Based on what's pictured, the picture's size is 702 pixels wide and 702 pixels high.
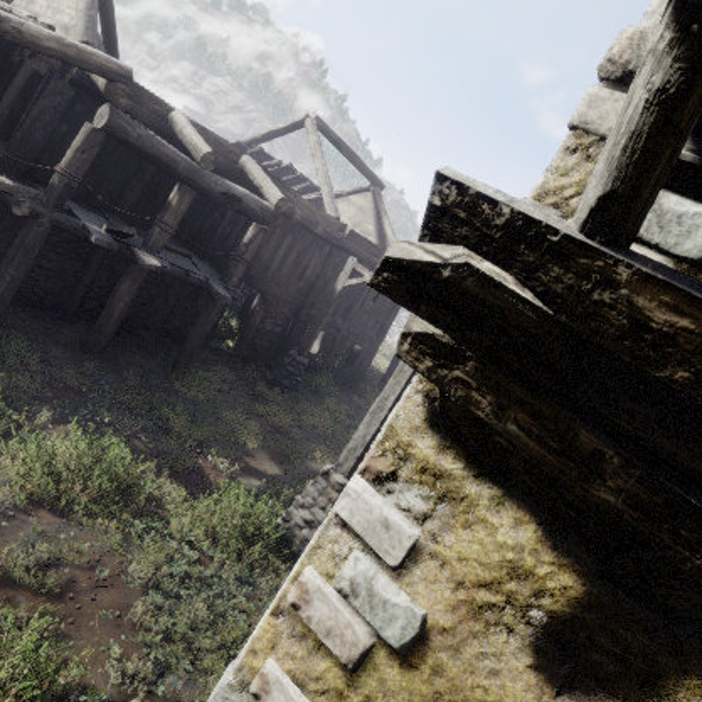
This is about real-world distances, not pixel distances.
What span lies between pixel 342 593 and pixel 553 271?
9.74 feet

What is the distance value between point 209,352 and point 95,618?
11.6 meters

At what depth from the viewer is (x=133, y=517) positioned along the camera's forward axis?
792 centimetres

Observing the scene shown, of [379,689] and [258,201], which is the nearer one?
[379,689]

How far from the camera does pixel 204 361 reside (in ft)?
51.7

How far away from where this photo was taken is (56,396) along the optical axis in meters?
9.97

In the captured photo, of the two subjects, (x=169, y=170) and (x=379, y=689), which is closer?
(x=379, y=689)

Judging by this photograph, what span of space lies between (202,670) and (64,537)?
7.78 feet

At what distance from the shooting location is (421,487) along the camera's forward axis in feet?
13.5

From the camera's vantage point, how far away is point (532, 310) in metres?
2.91

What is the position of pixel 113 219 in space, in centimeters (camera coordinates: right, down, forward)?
(-559, -311, 1249)

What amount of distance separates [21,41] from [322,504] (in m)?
9.33

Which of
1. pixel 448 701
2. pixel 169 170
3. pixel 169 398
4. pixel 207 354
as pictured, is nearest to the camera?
pixel 448 701

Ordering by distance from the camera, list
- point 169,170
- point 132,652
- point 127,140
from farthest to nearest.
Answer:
point 169,170 > point 127,140 > point 132,652

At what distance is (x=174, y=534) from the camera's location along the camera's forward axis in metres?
7.85

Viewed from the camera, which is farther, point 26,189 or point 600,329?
point 26,189

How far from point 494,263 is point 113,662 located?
5.16 meters

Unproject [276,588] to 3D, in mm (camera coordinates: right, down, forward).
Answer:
(-1057, 3373, 7754)

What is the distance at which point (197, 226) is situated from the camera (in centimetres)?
1486

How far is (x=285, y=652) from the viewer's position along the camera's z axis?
4536mm

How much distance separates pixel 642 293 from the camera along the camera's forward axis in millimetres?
2536

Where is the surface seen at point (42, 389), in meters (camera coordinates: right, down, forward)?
(-5.61, 0.69, 9.71)

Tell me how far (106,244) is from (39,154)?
10.8 ft
